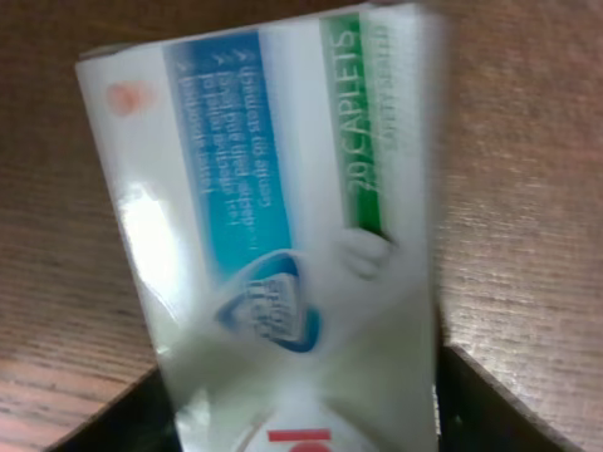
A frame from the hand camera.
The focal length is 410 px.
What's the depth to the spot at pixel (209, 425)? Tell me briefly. The estimated depth of the spot at pixel (209, 425) from the camera is 3.0 in.
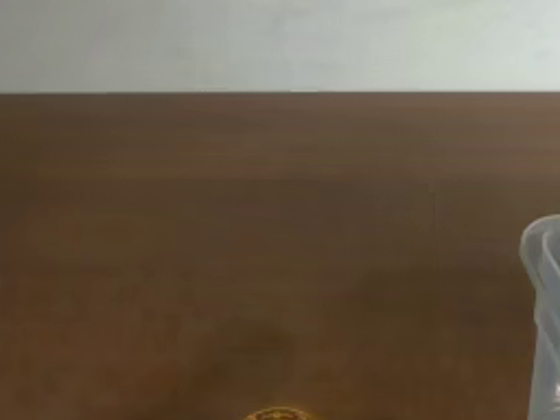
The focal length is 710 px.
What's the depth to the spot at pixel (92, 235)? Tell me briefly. The estimated depth of the spot at pixel (92, 235) from the camera is 18.3 in.
